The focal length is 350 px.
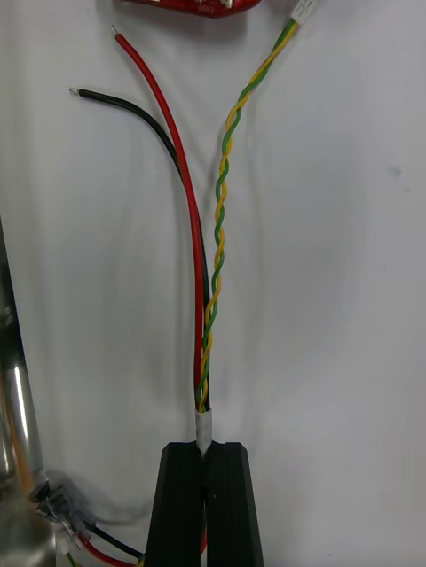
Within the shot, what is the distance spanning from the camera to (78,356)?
0.114 m

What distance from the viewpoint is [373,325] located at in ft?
0.360

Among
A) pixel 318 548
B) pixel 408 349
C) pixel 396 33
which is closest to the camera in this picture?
pixel 396 33

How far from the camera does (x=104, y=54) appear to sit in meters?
0.089

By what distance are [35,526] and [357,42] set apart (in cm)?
18.9

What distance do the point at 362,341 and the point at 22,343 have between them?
0.109 metres

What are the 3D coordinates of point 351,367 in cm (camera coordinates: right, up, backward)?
(4.8, -2.7, -11.4)

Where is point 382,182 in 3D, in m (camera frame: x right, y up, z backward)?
(0.049, 0.028, -0.098)

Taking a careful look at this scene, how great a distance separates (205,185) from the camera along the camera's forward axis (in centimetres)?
9.8

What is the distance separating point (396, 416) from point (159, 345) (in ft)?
0.278

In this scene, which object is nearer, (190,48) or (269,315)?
(190,48)

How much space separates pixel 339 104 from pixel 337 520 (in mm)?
145

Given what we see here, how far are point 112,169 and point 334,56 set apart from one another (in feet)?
0.214

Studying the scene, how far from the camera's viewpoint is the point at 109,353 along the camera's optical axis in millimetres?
114

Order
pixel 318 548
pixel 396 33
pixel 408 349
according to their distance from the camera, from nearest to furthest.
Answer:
1. pixel 396 33
2. pixel 408 349
3. pixel 318 548

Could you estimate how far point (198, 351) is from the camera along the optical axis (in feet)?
0.355

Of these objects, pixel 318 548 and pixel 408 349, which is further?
pixel 318 548

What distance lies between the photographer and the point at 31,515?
5.07 inches

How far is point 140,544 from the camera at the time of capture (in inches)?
5.38

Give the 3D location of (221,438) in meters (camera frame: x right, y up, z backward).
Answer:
(0.006, -0.054, -0.122)

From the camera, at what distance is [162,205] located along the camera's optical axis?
0.100m

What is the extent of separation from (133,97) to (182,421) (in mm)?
101
